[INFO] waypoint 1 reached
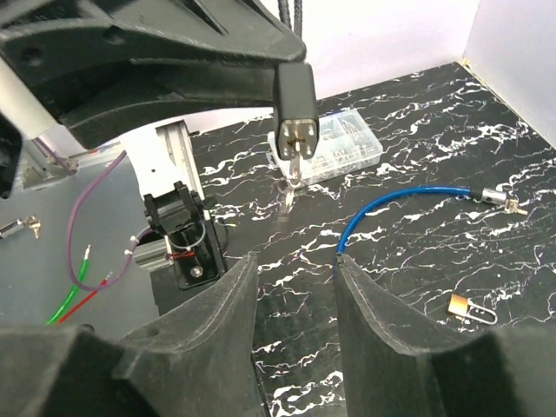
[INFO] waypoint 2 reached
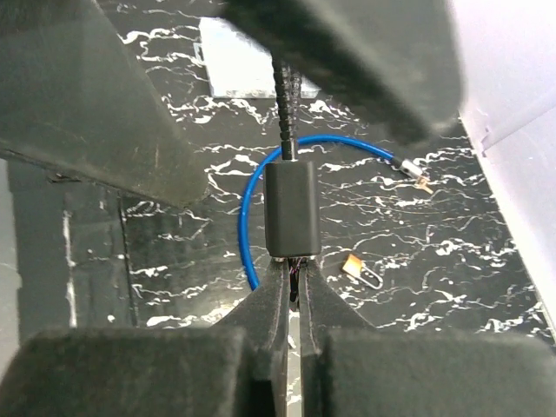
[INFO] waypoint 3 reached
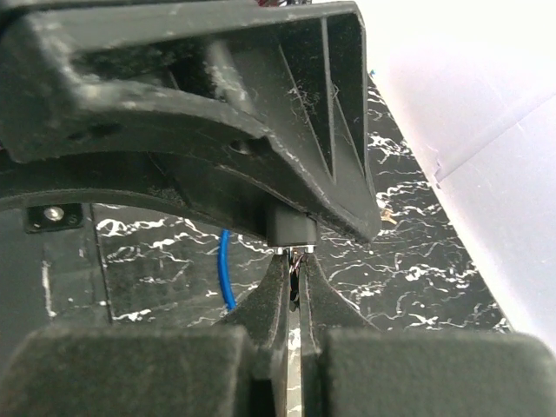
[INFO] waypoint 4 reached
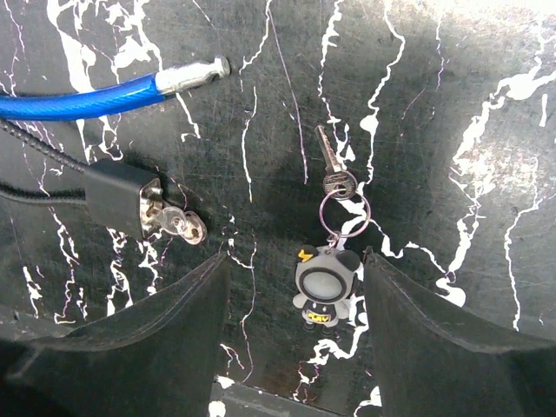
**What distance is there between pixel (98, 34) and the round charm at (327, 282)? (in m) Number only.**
0.154

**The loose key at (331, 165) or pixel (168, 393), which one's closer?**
pixel (168, 393)

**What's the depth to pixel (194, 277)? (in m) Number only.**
0.118

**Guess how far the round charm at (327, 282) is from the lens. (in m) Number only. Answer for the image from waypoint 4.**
0.169

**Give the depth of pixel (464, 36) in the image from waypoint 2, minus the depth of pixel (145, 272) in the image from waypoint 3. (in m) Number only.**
0.269

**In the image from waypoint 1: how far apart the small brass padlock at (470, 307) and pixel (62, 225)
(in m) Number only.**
0.741

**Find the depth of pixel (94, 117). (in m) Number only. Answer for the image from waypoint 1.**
0.192

